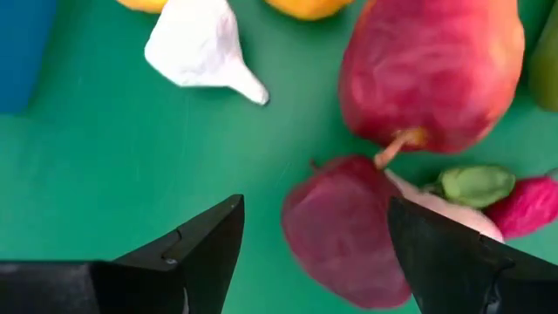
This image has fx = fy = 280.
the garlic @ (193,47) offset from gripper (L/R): 54 millimeters to the left
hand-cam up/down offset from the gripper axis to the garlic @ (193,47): 60 millimeters up
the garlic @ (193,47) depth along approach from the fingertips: 53 millimeters
